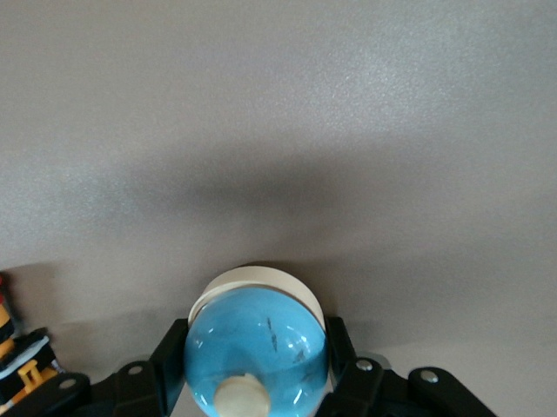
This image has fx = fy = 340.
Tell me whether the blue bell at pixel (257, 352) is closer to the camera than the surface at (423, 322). yes
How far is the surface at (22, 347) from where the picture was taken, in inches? about 6.3in
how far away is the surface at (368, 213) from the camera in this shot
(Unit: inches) about 5.6in
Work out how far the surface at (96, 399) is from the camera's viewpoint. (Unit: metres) about 0.104m
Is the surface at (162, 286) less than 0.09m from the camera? no
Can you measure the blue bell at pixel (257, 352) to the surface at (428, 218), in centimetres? about 8.6cm
